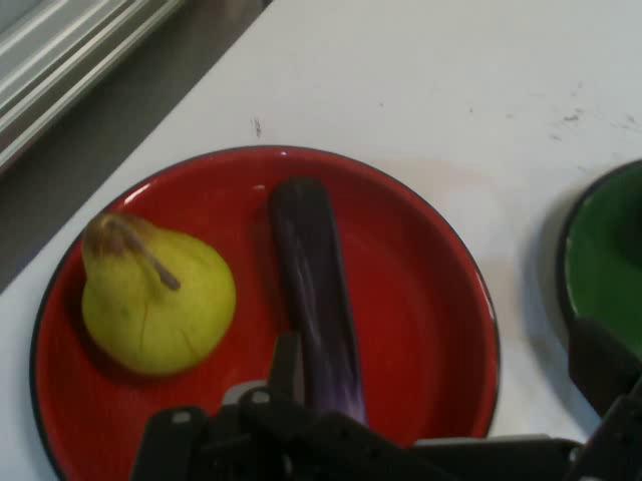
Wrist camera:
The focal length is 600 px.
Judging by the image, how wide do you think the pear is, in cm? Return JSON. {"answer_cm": 7.4}
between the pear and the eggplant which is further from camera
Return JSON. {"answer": "eggplant"}
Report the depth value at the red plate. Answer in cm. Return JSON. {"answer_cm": 37.0}
